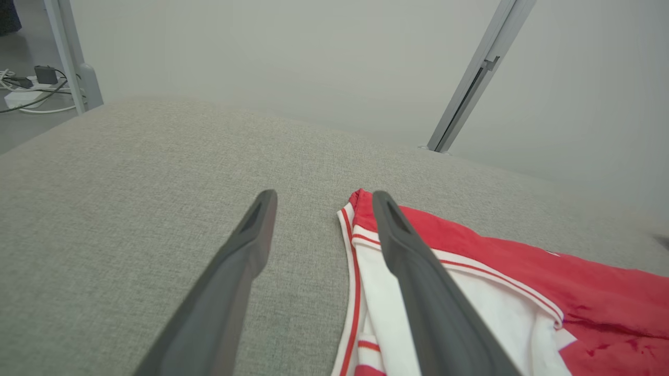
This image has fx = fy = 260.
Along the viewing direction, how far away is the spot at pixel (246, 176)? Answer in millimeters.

About 256 millimeters

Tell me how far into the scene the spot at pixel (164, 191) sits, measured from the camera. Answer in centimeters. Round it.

About 22 centimeters

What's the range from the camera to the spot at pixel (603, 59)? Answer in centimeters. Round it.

About 57 centimeters

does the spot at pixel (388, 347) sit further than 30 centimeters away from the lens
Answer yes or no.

No

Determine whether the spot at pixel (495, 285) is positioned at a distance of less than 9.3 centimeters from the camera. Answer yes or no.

No

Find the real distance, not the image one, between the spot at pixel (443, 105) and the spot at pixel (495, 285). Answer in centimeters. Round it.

About 57 centimeters

